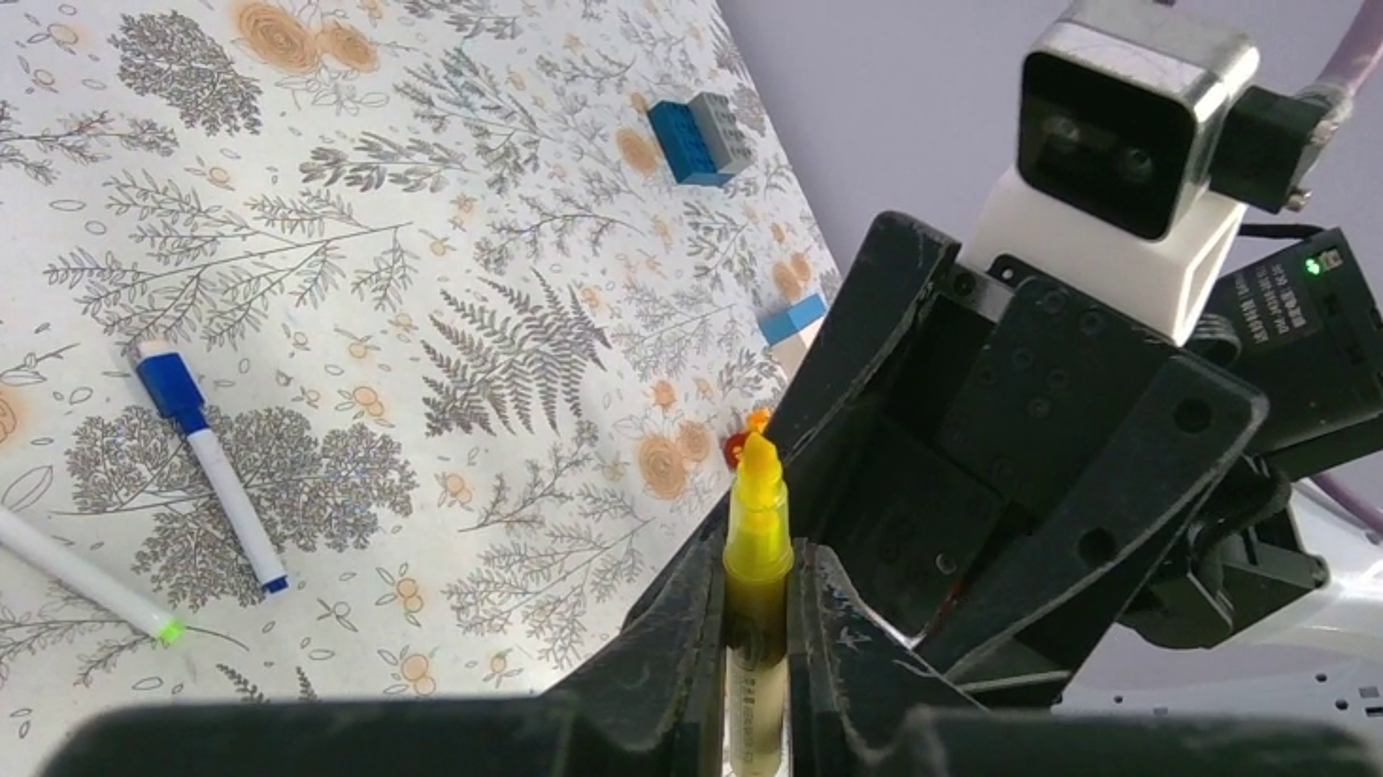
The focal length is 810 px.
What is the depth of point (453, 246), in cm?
46.4
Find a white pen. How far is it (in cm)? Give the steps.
Position in the image: (161, 368)
Opposite edges: (146, 342), (284, 587)
Span in the image = sqrt((284 - 146)**2 + (587 - 342)**2) = 281 px
True span ~ 11.4 cm
Depth = focal length * true span / span in the image = 810 * 11.4 / 281 = 32.9 cm
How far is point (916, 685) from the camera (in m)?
0.081
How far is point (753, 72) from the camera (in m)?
0.852
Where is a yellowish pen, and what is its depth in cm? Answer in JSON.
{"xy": [755, 527], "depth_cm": 11.8}
